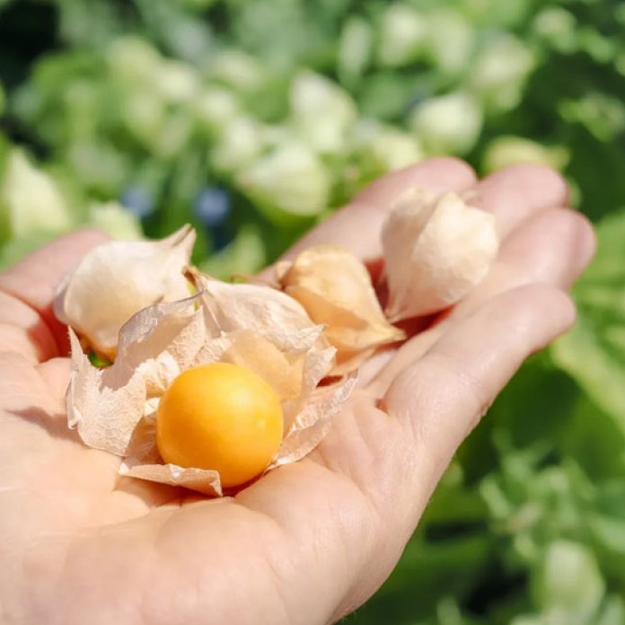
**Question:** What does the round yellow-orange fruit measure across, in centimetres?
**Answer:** Approx. 1.8 centimetres.

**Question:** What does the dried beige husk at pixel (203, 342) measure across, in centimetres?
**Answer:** Approx. 4.0 centimetres.

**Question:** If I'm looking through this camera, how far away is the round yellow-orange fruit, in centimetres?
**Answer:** Approx. 22.3 centimetres.

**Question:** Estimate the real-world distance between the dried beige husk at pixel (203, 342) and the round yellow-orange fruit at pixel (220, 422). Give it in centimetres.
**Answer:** Approx. 2.2 centimetres.

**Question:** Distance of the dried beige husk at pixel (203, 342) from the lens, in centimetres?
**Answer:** Approx. 24.2 centimetres.

